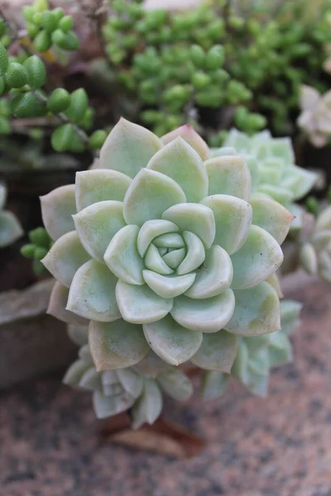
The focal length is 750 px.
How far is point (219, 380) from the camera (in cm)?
36.9
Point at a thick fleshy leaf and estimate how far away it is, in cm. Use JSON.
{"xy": [93, 293], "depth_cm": 29.2}
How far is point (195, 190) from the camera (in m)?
0.30
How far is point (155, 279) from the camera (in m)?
0.29
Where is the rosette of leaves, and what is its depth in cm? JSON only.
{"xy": [163, 250], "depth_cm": 29.9}
